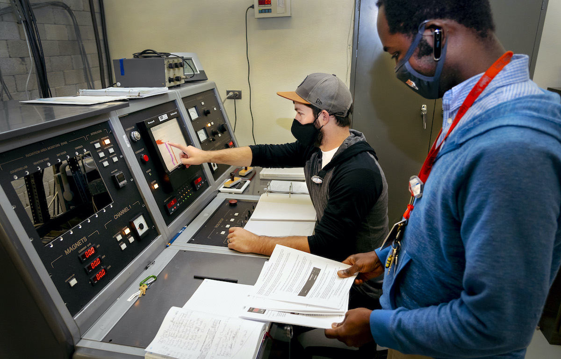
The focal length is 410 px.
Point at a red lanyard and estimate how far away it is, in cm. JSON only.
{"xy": [459, 117], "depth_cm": 82.8}
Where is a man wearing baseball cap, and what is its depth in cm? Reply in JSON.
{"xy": [324, 174], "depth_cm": 156.9}
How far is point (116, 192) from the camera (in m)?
1.319
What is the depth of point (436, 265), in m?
0.854
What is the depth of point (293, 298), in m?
1.157
